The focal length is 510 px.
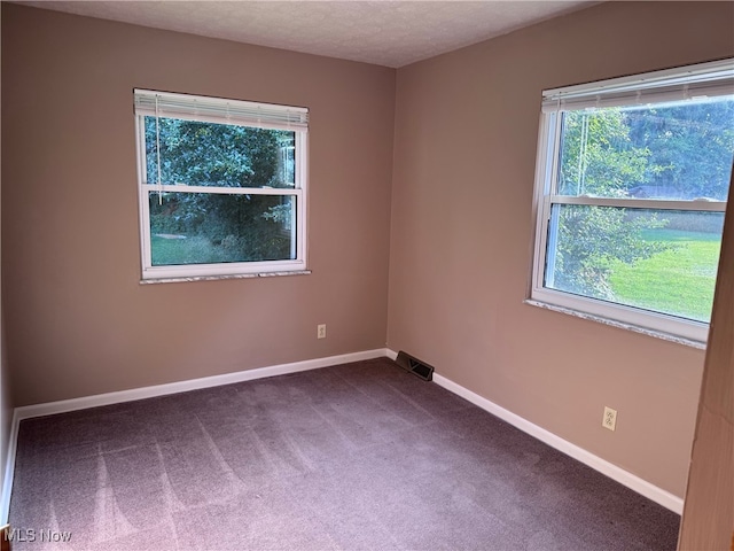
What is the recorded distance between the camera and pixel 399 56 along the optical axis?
3527mm

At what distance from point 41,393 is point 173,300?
91 cm

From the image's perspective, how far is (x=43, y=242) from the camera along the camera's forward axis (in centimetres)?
288

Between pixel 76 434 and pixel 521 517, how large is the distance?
2.35 metres

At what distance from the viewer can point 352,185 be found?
384 cm

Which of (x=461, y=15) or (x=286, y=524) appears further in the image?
(x=461, y=15)

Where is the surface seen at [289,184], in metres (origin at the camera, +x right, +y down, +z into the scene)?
(-0.56, -0.66, 3.67)

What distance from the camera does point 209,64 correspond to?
10.5 ft

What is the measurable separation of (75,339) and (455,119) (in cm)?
275

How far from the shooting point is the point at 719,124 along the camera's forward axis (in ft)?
6.90

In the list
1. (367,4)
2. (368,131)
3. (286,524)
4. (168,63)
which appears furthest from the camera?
(368,131)

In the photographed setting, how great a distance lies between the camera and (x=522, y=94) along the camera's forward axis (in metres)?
2.89

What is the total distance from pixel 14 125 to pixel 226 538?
2.39 metres

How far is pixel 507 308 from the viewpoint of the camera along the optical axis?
10.1 feet

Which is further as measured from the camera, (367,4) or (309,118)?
(309,118)

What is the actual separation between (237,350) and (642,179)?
8.87 ft

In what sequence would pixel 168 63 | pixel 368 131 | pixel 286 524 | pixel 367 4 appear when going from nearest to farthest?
pixel 286 524
pixel 367 4
pixel 168 63
pixel 368 131

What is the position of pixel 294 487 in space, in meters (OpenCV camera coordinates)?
(-0.34, 0.99, 2.39)

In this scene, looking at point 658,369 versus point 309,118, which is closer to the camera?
point 658,369

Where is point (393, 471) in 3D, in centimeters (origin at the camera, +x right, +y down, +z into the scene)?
(14, 98, 256)

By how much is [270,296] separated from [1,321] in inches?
62.6

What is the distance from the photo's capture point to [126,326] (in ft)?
10.5

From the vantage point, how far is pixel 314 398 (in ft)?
11.1
